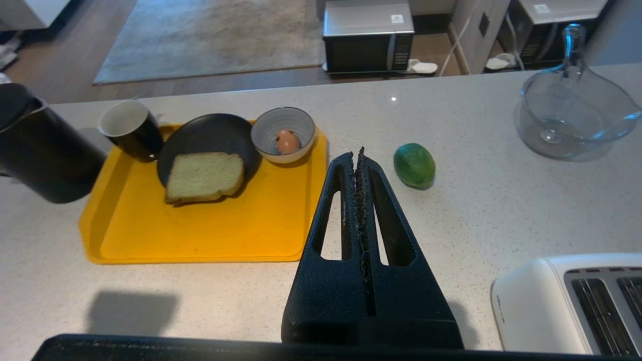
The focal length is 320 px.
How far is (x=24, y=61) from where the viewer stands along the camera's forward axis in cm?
238.9

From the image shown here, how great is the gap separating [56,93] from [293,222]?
246.2cm

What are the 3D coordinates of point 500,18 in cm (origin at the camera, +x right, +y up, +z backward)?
(83.9, 77.3, -151.8)

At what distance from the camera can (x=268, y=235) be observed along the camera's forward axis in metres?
0.547

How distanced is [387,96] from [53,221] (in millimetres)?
702

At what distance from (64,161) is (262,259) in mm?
398

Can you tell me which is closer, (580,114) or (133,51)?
(580,114)

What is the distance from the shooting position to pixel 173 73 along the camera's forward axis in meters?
2.128

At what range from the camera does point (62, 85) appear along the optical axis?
2.186m

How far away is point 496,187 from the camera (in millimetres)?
563

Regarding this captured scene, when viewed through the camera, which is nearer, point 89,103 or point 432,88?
point 432,88

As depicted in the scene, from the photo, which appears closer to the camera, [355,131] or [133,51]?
[355,131]

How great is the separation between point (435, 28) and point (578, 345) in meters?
2.398

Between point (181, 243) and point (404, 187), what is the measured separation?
0.399 metres

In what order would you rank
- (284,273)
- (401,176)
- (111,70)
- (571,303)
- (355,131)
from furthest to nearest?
(111,70), (355,131), (401,176), (284,273), (571,303)

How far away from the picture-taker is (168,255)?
540 mm

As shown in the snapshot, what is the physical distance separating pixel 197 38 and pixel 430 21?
166.5 centimetres

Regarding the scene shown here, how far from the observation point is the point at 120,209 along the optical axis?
0.596 meters

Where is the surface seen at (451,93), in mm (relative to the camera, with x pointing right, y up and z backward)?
(274, 189, -690)

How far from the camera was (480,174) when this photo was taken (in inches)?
22.79

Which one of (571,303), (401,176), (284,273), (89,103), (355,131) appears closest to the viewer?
(571,303)

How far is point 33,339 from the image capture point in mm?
486

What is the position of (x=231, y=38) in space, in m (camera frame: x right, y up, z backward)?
(-0.657, 1.020, -2.292)
